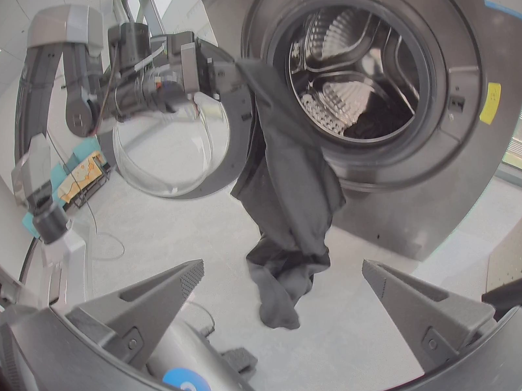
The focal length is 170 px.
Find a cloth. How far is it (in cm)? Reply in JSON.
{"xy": [288, 187], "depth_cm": 21.1}
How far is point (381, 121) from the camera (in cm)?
39.6
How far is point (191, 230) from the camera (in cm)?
73.3
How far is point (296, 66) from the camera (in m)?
0.546
